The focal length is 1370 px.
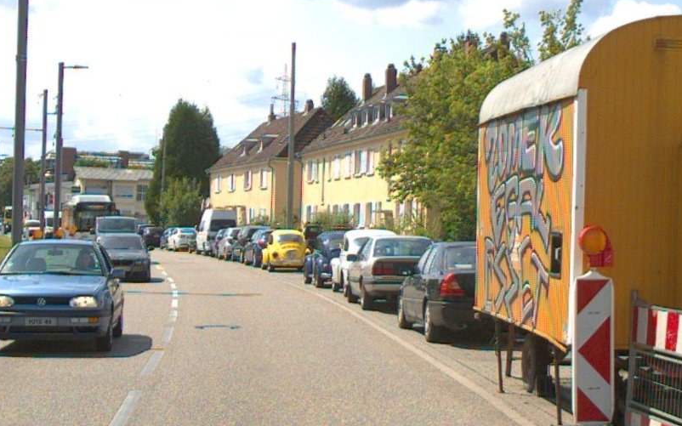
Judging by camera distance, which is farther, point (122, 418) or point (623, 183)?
point (122, 418)

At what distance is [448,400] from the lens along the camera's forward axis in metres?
12.6

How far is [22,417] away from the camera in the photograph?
11.1m

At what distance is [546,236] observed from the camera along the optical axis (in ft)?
36.9

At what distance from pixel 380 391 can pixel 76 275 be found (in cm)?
649

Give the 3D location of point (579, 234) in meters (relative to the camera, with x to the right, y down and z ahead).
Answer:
(1.77, 0.15, 10.24)

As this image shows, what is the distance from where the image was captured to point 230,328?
21365 millimetres

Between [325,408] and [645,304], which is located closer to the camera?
[645,304]

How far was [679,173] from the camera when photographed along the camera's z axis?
33.8 feet

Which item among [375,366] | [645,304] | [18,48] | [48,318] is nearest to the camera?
[645,304]

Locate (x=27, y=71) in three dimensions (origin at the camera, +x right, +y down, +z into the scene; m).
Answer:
(-8.52, -3.67, 37.23)

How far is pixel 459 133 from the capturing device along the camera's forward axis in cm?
5378

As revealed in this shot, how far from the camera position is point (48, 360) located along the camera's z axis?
15983mm

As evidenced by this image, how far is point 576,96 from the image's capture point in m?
10.3

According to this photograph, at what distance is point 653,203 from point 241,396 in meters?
4.35

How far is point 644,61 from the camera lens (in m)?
10.3

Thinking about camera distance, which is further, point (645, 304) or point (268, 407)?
point (268, 407)

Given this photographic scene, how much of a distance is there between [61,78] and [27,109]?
2729cm

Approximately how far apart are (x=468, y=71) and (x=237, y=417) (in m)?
47.1

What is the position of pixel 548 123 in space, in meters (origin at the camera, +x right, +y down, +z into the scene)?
(1.63, -0.67, 10.86)

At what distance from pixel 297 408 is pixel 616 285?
3160mm

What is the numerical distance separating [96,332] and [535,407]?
24.9ft

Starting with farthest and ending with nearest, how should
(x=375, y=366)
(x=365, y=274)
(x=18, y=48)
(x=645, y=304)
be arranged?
(x=18, y=48) → (x=365, y=274) → (x=375, y=366) → (x=645, y=304)
